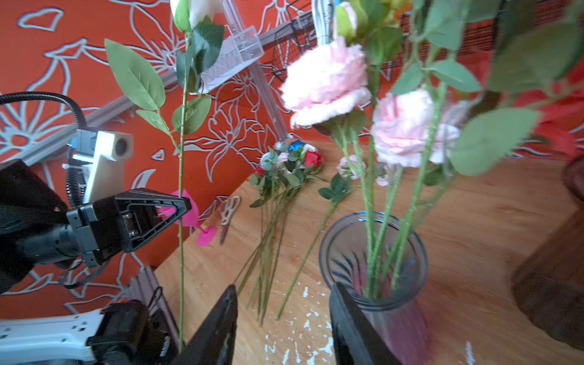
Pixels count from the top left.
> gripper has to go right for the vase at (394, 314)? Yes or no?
yes
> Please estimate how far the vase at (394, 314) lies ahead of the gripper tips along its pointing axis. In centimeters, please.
roughly 4.5 cm
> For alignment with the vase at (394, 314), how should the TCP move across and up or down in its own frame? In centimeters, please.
right: 9.1 cm and down: 8.7 cm
